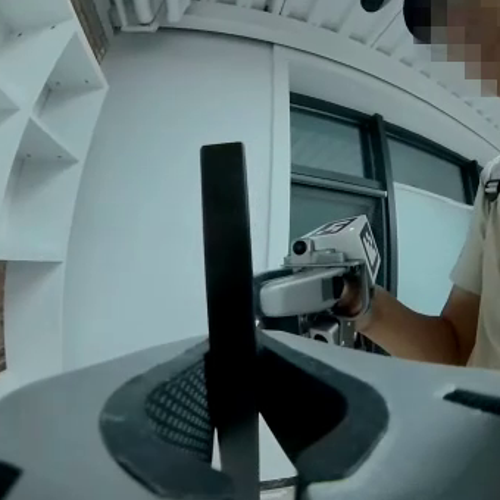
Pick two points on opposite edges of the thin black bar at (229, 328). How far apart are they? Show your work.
True size ≈ 1.9 cm
Edges: (209, 329), (255, 328)
Apparent size = √((255 - 209)² + (329 - 328)²) = 46 px
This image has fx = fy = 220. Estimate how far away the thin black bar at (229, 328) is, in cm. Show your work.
Distance = focal length · true size / apparent size = 220 · 1.9 / 46 = 9.1 cm
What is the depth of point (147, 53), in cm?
106.8
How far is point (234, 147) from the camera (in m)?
0.09
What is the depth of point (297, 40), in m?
1.14
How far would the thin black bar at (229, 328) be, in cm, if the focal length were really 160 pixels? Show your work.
Distance = focal length · true size / apparent size = 160 · 1.9 / 46 = 6.6 cm
